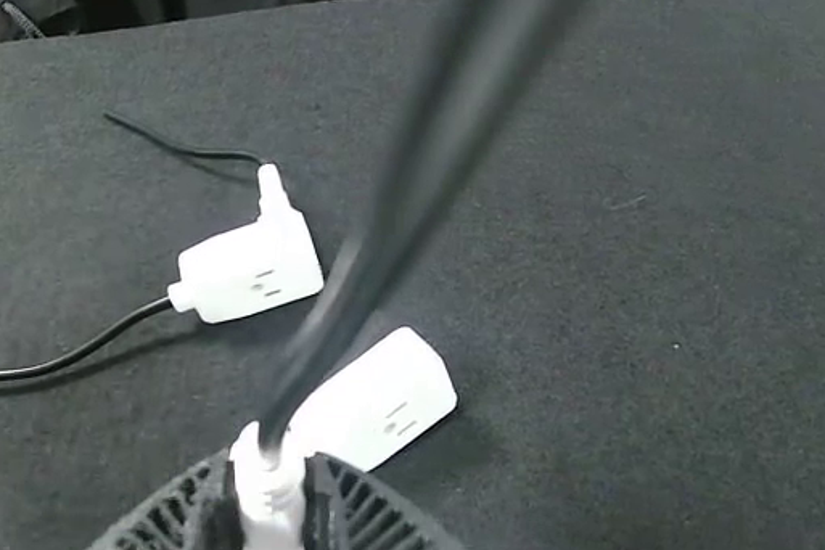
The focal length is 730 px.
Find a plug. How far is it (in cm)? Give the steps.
Location: (253, 269)
Edges: (179, 267), (307, 223)
Size in the image = sqrt((307 - 179)^2 + (267 - 223)^2) = 135 px
Actual size: about 4.9 cm
Depth = focal length * actual size / size in the image = 730 * 4.9 / 135 = 26.5 cm
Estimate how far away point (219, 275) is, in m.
0.260
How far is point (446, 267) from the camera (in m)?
0.261
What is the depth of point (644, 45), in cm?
29.7
